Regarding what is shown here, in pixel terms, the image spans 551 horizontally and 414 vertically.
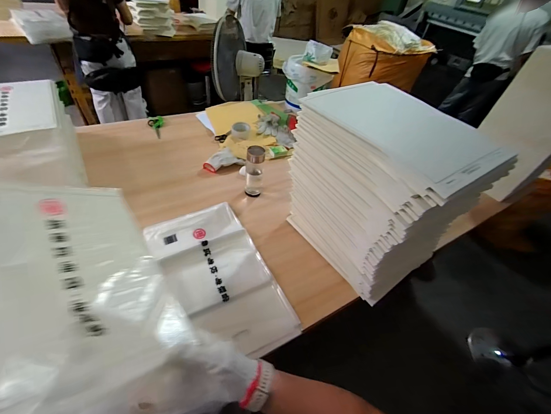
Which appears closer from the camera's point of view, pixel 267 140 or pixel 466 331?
pixel 267 140

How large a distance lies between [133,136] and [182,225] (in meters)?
0.568

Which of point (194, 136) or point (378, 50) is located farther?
point (378, 50)

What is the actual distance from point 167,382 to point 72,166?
0.792 m

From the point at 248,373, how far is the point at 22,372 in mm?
255

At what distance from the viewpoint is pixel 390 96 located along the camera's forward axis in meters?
0.670

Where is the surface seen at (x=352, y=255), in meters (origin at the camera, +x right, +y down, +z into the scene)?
(0.199, 0.125, 0.664)

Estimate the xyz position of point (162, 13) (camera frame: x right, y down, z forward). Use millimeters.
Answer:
(-906, -1547, 2014)

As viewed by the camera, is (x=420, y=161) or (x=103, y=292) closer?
(x=103, y=292)

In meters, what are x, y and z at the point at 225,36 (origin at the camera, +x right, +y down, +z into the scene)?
(-0.267, -0.913, 1.355)

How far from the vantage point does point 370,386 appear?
914 millimetres

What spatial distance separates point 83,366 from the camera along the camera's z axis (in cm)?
26.7

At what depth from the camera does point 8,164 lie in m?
0.672

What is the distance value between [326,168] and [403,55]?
176.9 centimetres

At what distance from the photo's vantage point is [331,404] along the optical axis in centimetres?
36.0

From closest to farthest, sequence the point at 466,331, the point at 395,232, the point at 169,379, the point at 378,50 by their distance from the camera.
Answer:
the point at 169,379 → the point at 395,232 → the point at 466,331 → the point at 378,50

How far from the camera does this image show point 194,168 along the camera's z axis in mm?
1021

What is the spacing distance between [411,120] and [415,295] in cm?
118.7

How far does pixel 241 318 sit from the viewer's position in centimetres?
62.3

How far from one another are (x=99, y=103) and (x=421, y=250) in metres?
2.424

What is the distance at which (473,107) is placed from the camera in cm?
223.4

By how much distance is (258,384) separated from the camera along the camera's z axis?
0.357m

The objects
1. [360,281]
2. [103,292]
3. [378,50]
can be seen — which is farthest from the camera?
[378,50]
